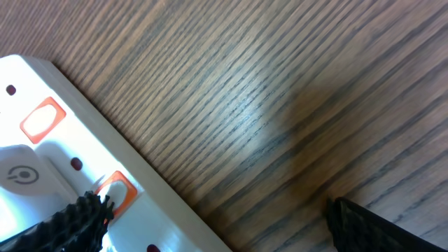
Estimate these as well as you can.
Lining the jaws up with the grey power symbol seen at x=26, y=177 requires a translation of 75 mm left and 17 mm up.
